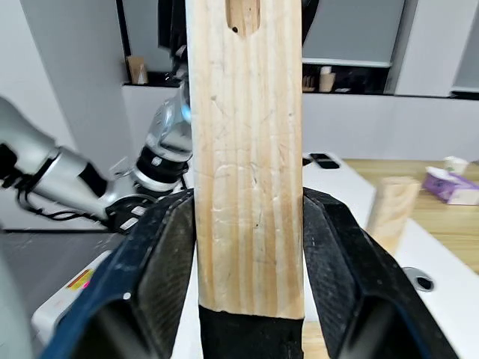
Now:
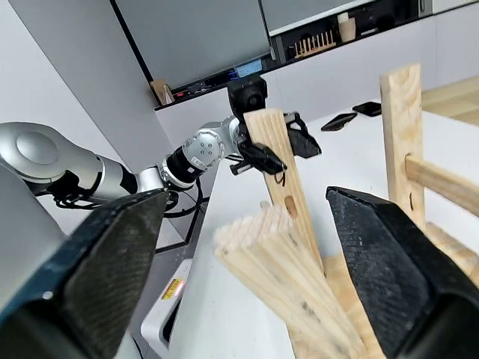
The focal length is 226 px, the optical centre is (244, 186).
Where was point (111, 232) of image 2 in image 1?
on the gripper
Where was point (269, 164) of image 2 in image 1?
moved
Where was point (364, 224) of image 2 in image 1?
on the gripper
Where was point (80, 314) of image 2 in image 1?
on the gripper
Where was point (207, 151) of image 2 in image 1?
moved
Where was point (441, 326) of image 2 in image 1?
on the gripper
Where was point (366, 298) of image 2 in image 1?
on the gripper
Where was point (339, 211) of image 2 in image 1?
on the gripper
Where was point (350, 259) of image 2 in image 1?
on the gripper
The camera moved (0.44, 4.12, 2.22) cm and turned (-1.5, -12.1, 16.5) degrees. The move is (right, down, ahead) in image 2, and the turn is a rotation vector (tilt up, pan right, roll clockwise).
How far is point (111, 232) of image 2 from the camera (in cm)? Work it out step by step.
Same point in image 1: it moves with the camera, so can't triangulate
Depth by eye ≈ 6.1 cm
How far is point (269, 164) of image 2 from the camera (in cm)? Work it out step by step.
Same point in image 1: it moved, so can't triangulate
Depth by eye ≈ 24.6 cm
